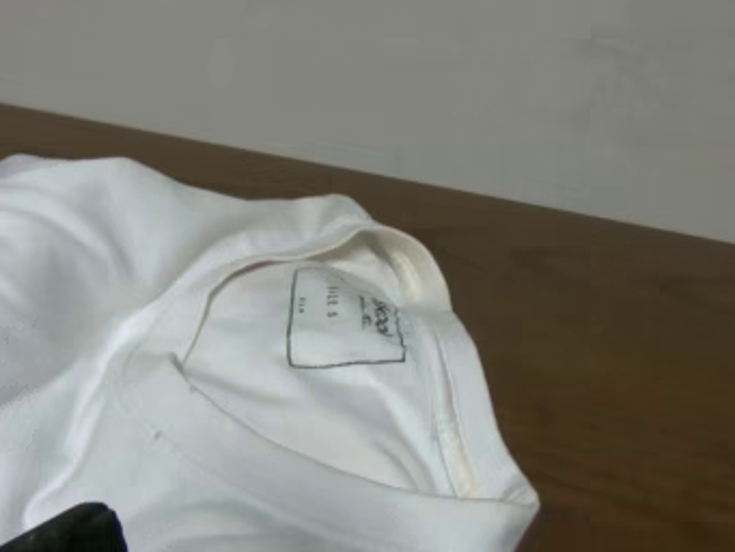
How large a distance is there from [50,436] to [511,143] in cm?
47.5

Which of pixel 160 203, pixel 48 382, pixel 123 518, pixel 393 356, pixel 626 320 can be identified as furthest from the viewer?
pixel 626 320

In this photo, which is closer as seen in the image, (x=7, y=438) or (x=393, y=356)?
(x=7, y=438)

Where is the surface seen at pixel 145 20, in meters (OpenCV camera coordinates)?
(-0.178, -0.208, 0.600)

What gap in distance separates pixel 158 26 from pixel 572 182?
0.37 m

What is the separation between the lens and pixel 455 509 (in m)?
0.20

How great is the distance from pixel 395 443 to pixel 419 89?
0.42 metres

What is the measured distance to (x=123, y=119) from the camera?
25.46 inches

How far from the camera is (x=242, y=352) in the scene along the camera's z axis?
9.30 inches

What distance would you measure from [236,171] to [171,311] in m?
0.36

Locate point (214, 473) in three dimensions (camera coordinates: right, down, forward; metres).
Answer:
(-0.041, 0.054, 0.198)

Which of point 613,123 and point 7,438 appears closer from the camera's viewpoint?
point 7,438

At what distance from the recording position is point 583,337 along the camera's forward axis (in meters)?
0.44

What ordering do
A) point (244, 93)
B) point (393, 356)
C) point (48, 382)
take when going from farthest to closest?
point (244, 93) > point (393, 356) > point (48, 382)

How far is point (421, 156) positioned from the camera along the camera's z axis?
0.62 m

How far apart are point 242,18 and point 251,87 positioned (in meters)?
0.06

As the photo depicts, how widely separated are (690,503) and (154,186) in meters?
0.29

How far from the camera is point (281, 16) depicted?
578 millimetres

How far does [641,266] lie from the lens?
538 millimetres

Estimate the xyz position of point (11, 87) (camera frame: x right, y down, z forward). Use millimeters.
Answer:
(-304, -163, 650)

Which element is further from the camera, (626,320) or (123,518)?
(626,320)

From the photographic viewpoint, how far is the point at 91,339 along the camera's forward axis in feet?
0.75

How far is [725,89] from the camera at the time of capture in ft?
1.78
